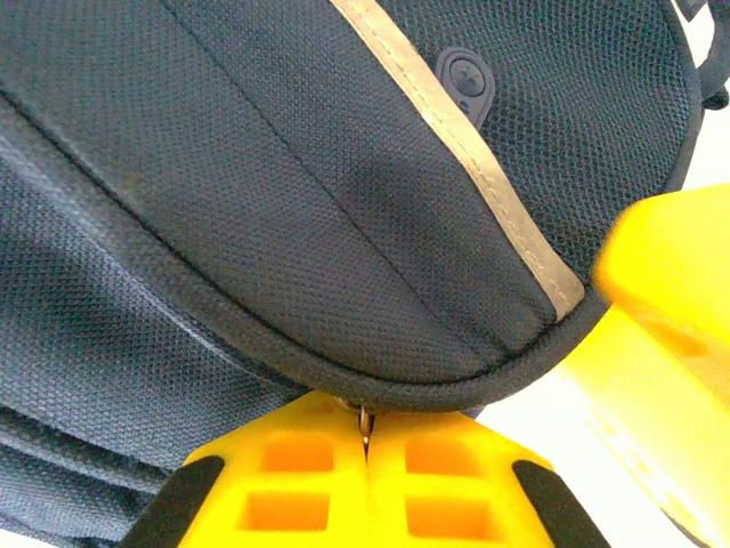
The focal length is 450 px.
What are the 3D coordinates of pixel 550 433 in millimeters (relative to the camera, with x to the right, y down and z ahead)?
(117, 101, 277)

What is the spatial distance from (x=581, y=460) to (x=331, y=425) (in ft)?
0.91

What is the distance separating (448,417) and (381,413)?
0.038 feet

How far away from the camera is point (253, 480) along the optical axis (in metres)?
0.06

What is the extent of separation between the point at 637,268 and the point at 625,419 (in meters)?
0.05

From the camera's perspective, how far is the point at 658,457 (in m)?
0.09

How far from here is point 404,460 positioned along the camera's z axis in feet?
0.21

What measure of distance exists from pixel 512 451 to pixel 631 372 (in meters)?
0.05

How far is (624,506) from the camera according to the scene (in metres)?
0.30

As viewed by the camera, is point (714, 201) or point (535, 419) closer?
point (714, 201)

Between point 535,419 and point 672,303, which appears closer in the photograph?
point 672,303

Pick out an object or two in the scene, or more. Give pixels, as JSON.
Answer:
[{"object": "student bag", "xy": [285, 206]}]

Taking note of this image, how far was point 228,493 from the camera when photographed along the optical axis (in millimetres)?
57

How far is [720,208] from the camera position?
2.12 inches

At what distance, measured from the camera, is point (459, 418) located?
76 mm

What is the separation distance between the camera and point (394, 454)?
0.216 feet

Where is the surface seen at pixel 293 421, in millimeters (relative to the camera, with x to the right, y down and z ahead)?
(-12, 25, 75)

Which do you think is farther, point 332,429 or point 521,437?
point 521,437
